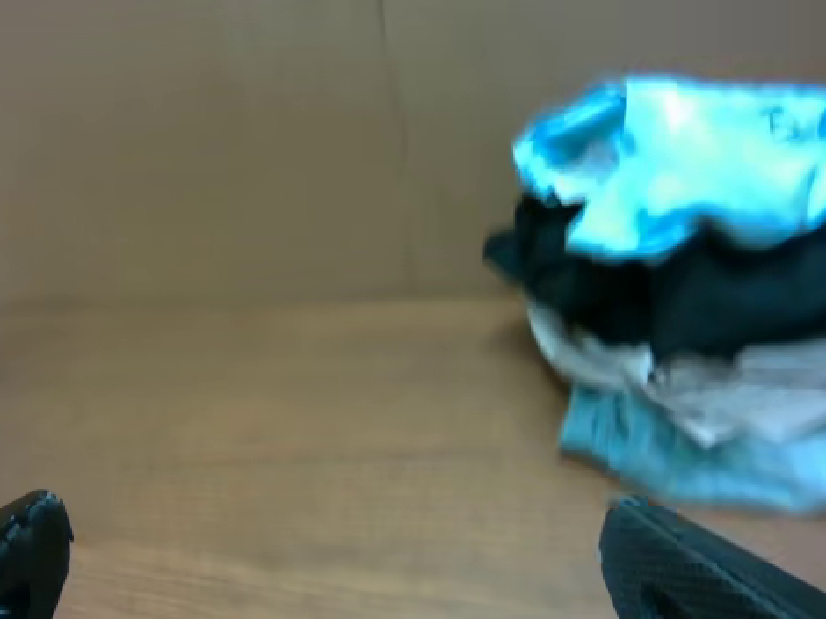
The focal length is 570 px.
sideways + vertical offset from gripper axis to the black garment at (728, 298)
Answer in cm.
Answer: right 20.1 centimetres, down 4.2 centimetres
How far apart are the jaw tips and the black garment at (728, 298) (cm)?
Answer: 28.5 centimetres
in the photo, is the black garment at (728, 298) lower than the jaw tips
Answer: no
